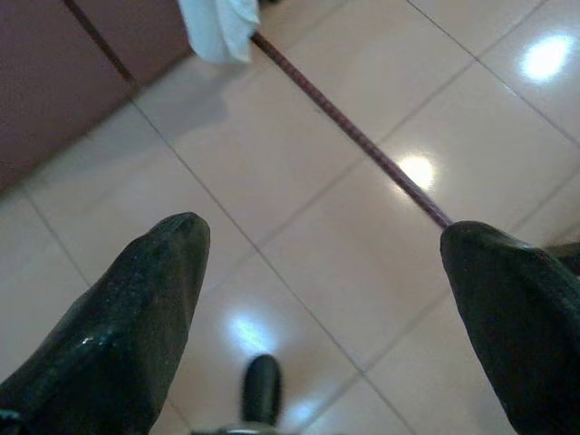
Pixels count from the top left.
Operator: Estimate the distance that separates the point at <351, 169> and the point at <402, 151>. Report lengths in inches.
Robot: 4.4 inches
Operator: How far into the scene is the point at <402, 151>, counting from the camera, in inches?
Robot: 29.2 inches
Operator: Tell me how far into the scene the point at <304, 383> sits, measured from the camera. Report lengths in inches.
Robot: 25.3 inches
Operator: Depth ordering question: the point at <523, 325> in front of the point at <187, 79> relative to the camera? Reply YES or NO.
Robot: YES
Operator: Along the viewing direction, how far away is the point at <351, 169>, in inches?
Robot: 28.9 inches
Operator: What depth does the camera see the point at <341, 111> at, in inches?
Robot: 30.2 inches
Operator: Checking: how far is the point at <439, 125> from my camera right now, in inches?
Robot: 29.7 inches
